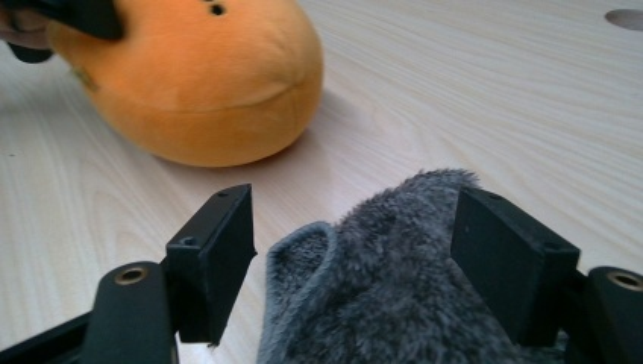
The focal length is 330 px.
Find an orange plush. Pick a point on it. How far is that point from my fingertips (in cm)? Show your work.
Where the fingertips would meet: pixel (347, 201), depth ≈ 11.2 cm
Orange plush: pixel (203, 85), depth ≈ 15.8 cm
Ahead = object depth - fingertip depth = 15.8 - 11.2 = 4.6 cm
Right of the fingertips ≈ -6.5 cm
Down from the fingertips ≈ -5.3 cm
Distance = √(ahead² + right² + down²) = √(4.6² + (-6.5)² + (-5.3)²) = 9.6 cm
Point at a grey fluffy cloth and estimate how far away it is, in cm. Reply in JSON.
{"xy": [373, 301], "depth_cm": 12.4}
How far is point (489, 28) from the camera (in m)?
0.315
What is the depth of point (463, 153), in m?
0.205
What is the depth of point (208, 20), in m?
0.159
